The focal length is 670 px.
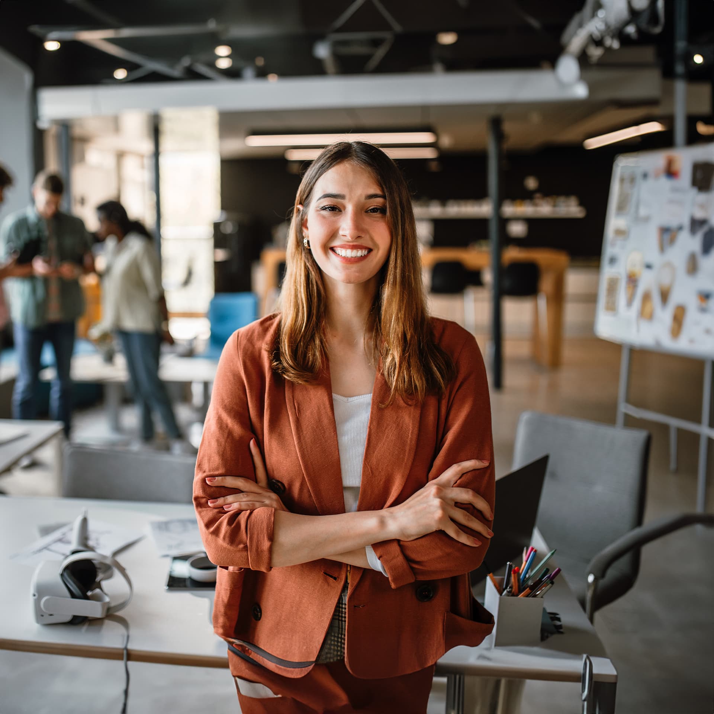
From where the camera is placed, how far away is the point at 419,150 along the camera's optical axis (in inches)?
452

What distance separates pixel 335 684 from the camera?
46.2 inches

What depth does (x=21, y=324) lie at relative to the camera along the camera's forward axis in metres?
4.28

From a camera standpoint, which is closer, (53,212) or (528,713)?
(528,713)

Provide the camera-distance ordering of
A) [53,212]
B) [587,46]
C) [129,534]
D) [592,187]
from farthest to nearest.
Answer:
[592,187] → [587,46] → [53,212] → [129,534]

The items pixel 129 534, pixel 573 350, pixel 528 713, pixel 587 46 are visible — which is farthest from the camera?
pixel 573 350

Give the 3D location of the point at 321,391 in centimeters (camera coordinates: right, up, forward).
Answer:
(-6, -6, 122)

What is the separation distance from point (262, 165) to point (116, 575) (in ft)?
38.5

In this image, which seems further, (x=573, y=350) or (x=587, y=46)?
(x=573, y=350)

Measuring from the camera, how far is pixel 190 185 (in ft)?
41.6

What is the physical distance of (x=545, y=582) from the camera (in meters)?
1.31

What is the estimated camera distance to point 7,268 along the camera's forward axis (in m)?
4.04

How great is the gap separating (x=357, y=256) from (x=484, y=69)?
626 cm

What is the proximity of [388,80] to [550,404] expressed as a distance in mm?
3618

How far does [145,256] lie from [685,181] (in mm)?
3313

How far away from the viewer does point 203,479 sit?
1.19 m

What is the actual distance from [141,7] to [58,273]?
8.80ft

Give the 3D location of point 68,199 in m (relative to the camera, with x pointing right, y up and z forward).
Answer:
(-3.06, 1.67, 7.10)

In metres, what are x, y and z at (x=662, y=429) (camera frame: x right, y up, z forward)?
(2.48, -0.59, 5.43)

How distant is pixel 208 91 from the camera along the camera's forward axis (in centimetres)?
712

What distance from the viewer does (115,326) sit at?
4562mm

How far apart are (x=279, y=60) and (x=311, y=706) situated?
675 cm

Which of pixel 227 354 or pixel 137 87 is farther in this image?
pixel 137 87
